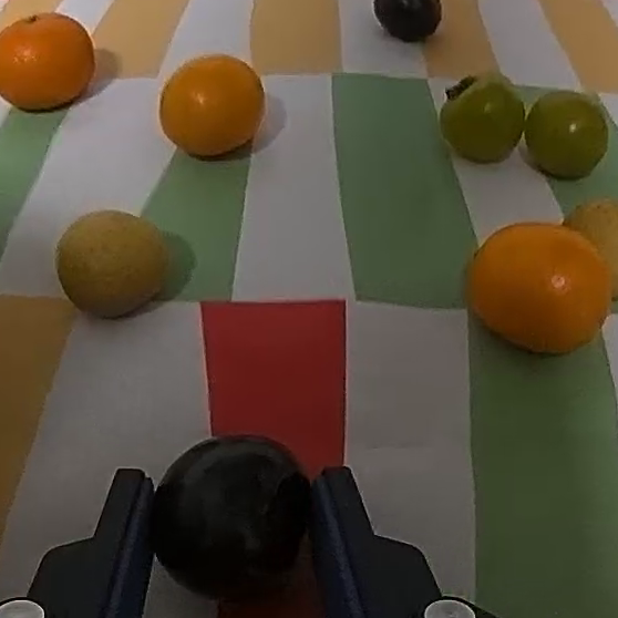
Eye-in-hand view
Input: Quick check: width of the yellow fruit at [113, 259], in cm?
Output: 2.9 cm
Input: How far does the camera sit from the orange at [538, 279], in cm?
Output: 14.4 cm
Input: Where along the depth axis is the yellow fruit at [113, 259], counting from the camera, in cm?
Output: 16.5 cm
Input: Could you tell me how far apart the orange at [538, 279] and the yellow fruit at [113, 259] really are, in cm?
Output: 10.1 cm
